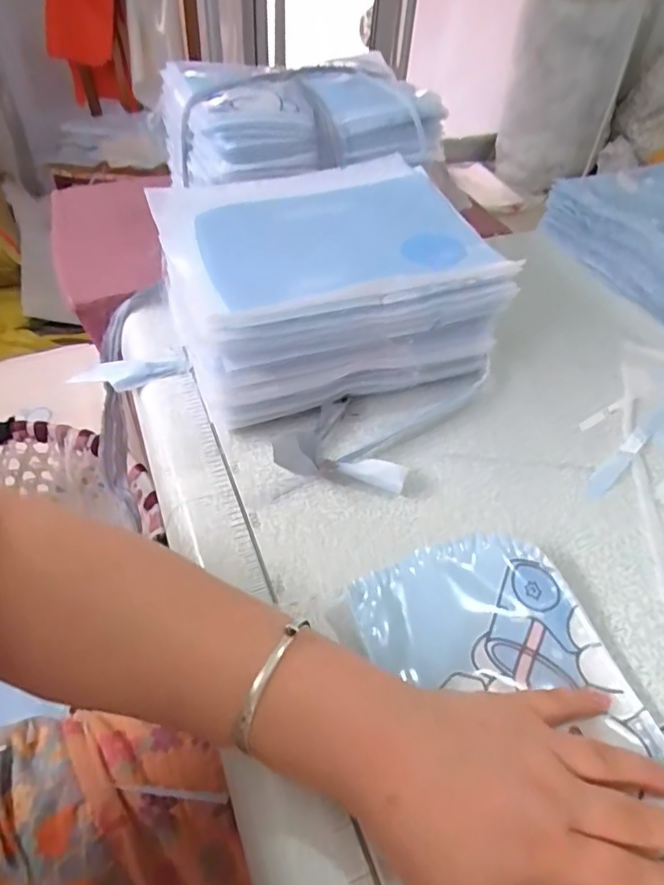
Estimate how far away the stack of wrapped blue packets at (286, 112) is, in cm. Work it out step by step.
Edge pixels: (165, 126), (445, 108)
Actual size ≈ 27.0 cm
Size in the image = sqrt((445 - 165)^2 + (126 - 108)^2) = 281 px
Focal length ≈ 550 px
Distance from the camera = focal length * actual size / size in the image = 550 * 27.0 / 281 = 52.8 cm
